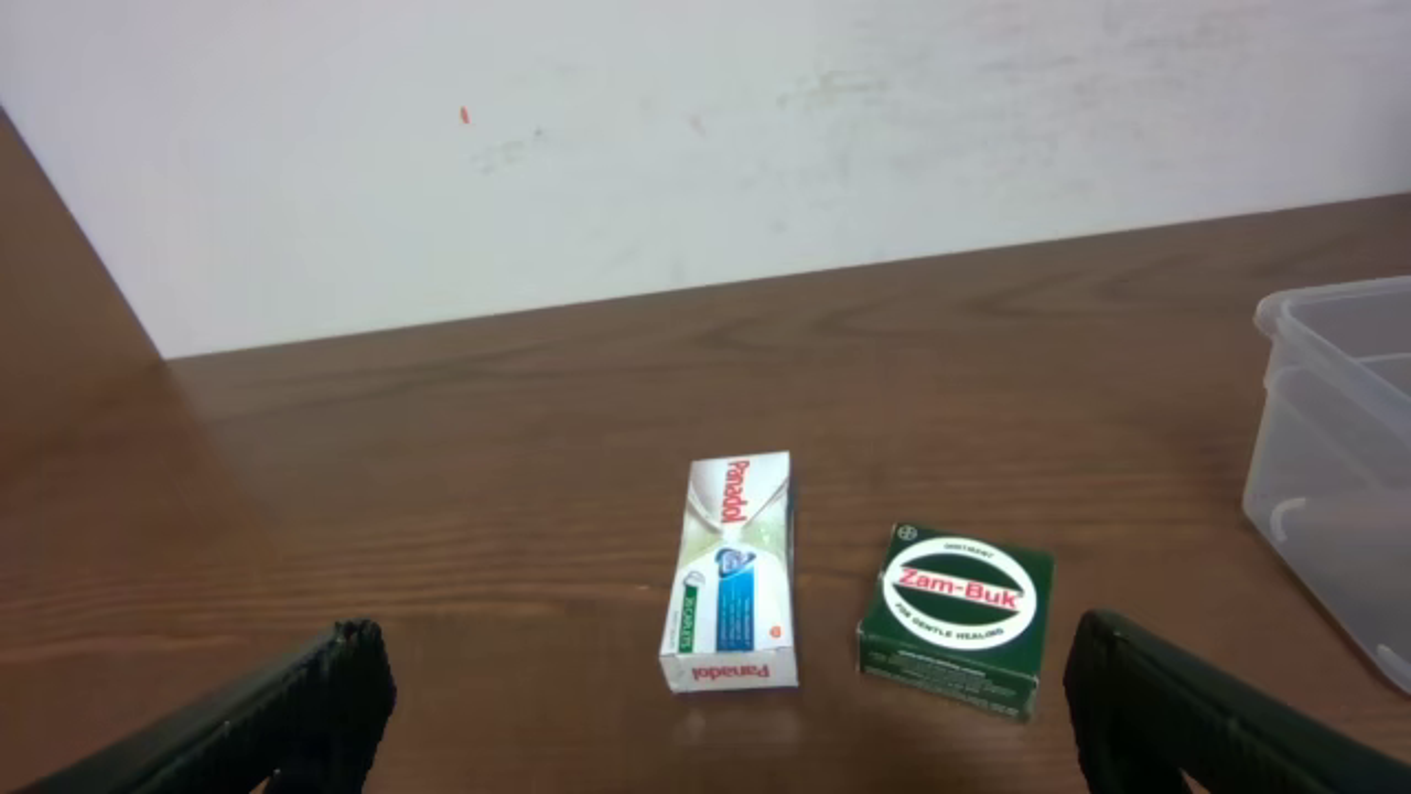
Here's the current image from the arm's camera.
**At a 11 centimeters opening, is the green Zam-Buk box seen at column 957, row 609 too wide for the gripper fingers? (yes/no)**
no

**Does the white Panadol box seen at column 728, row 638 measure over 2 centimeters across? (yes/no)**
yes

**To sit in the horizontal centre of the image, should the green Zam-Buk box seen at column 957, row 609 move right or left?**
left

**Which direction, right or left, would a robot push the white Panadol box seen at column 728, row 638 to get it to the green Zam-Buk box seen at column 957, row 609?**
right

